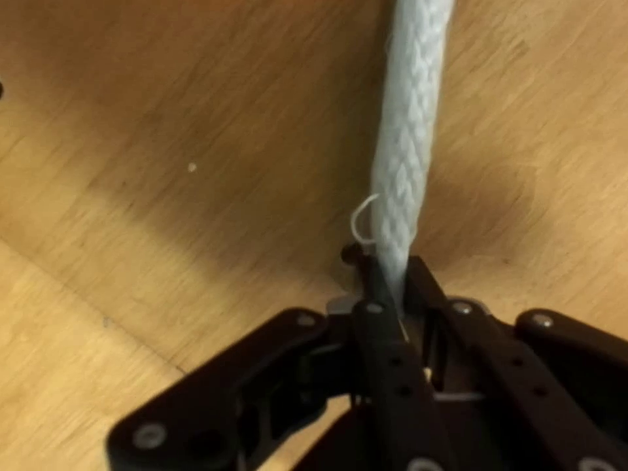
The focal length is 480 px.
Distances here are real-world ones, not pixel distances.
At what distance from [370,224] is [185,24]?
0.286ft

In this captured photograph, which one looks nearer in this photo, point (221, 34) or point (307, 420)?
point (307, 420)

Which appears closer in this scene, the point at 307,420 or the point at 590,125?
the point at 307,420

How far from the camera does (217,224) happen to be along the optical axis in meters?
0.171

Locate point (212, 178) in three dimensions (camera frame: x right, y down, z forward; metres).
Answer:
(-0.035, -0.020, 0.166)

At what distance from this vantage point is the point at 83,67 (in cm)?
15.4

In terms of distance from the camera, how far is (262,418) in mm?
103

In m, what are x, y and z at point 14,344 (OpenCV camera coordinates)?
(-0.115, 0.042, 0.181)

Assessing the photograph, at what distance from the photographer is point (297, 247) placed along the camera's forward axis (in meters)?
0.175

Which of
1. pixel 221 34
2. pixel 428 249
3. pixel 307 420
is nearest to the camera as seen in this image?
pixel 307 420

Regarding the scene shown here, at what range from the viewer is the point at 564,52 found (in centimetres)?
15.9

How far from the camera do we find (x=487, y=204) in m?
0.173

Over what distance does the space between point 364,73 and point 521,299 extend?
0.339 feet

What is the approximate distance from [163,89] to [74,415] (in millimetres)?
134

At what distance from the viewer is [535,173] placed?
171mm

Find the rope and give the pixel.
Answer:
(411, 118)

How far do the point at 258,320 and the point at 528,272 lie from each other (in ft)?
0.340

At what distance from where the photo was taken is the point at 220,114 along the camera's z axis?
16.0cm
